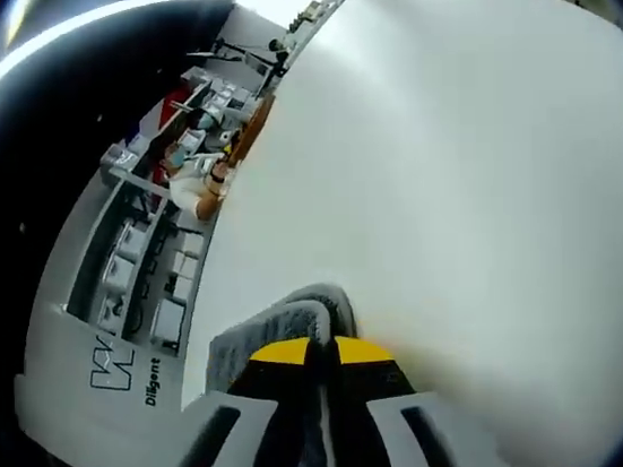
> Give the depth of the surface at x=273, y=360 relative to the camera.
8.7 cm.
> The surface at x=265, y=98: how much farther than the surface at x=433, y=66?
95.1 cm.
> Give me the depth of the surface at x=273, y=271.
26.1 cm.
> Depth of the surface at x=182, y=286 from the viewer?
208.3 cm.
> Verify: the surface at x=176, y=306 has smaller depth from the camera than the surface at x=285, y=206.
No.
